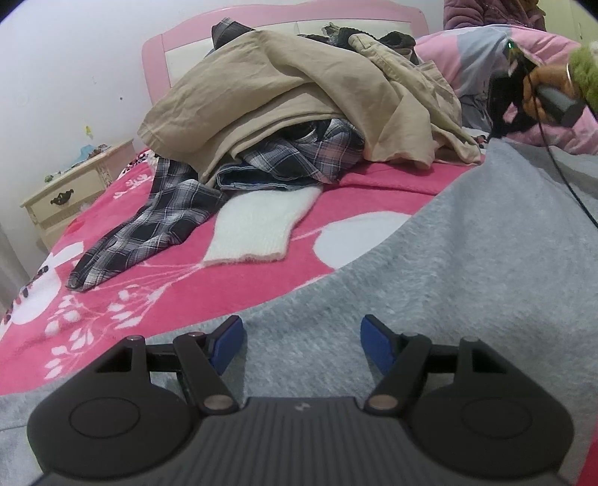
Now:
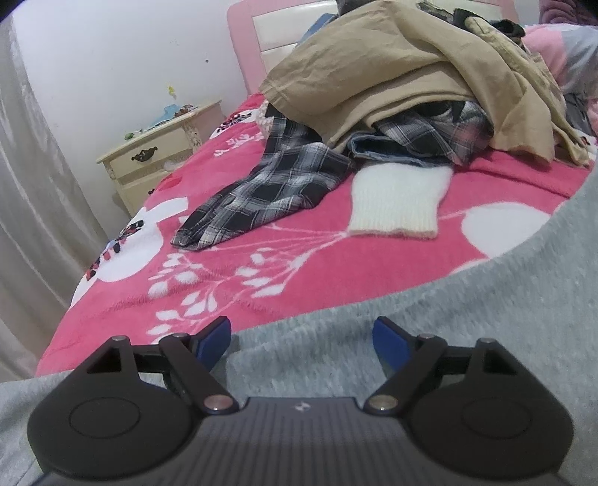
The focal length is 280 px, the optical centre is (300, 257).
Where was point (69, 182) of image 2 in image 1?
out of view
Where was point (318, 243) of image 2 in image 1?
[176, 276]
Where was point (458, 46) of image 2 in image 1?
[324, 66]
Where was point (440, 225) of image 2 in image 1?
[291, 246]
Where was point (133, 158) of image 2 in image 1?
[52, 201]
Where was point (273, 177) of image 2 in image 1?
[152, 216]
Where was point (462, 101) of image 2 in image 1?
[328, 119]
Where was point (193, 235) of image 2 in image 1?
[81, 277]
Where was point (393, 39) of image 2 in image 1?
[259, 68]
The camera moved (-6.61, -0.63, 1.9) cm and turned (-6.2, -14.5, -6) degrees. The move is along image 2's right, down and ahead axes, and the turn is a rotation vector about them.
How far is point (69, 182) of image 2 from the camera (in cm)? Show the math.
In image 1: out of view, so can't triangulate
Depth ≈ 89.5 cm
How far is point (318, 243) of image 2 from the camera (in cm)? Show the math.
In image 1: (176, 276)
Lens distortion: too large to triangulate
Depth ≈ 23.8 cm
